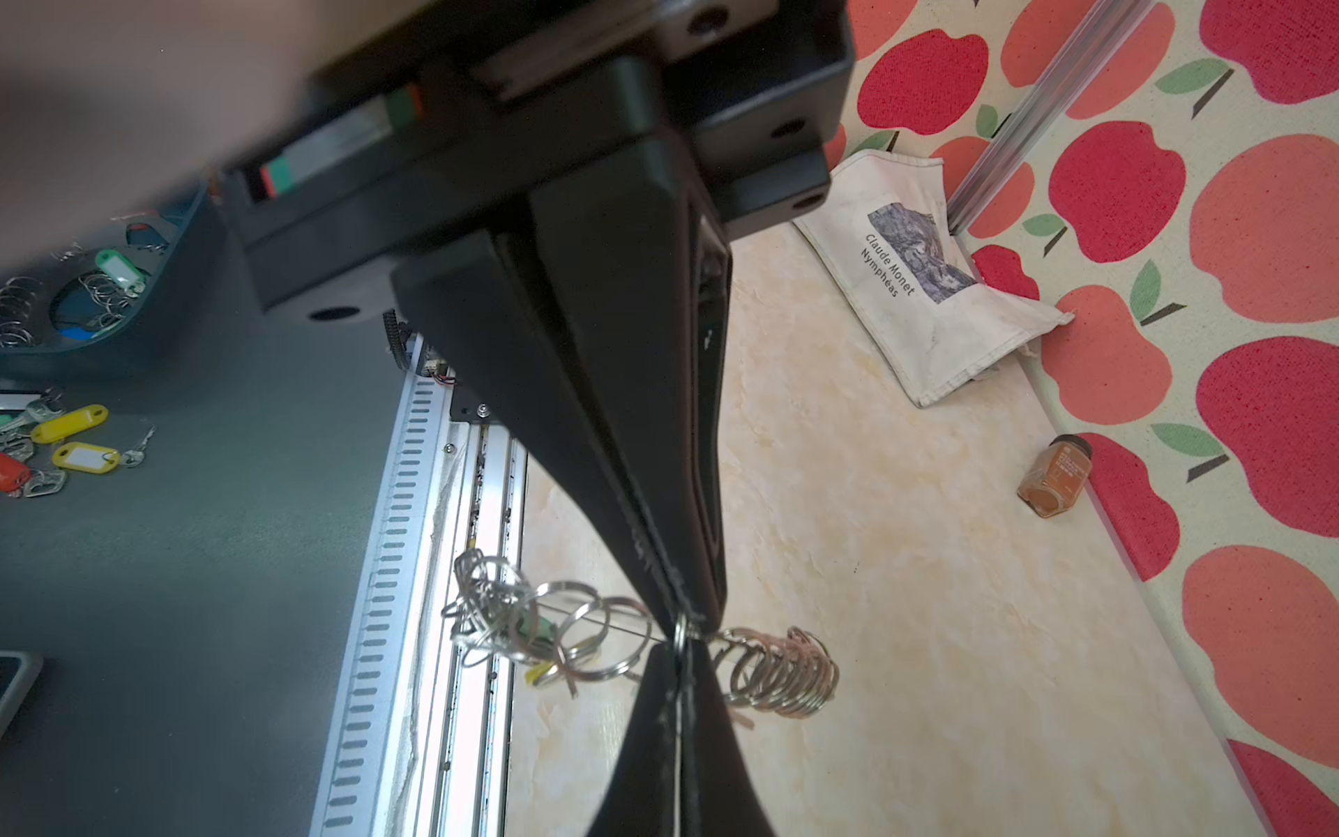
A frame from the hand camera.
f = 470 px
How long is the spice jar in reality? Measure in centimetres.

11.1

